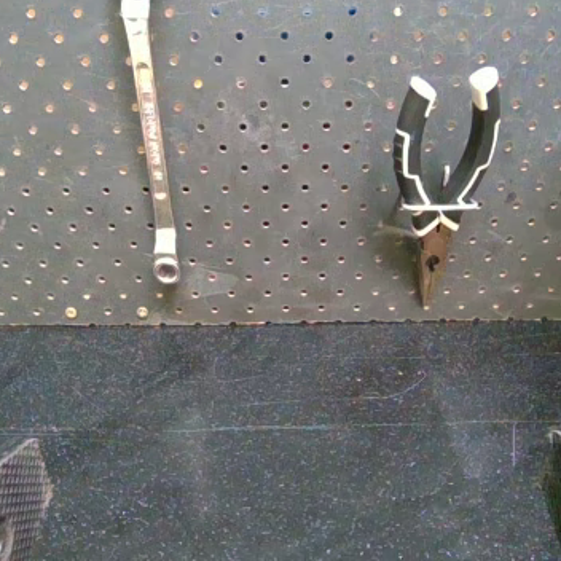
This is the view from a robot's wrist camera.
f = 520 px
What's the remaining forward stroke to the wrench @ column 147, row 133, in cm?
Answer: The wrench @ column 147, row 133 is 24.0 centimetres ahead.
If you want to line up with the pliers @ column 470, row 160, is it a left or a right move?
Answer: Right for the pliers @ column 470, row 160.
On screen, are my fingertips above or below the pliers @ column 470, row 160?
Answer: In the photo, the fingertips are below the pliers @ column 470, row 160.
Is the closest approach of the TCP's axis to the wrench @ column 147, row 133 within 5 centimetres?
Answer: Nope
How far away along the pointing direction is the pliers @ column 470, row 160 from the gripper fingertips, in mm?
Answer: About 233 millimetres along the axis.
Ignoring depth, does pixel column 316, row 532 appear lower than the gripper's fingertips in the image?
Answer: Yep.
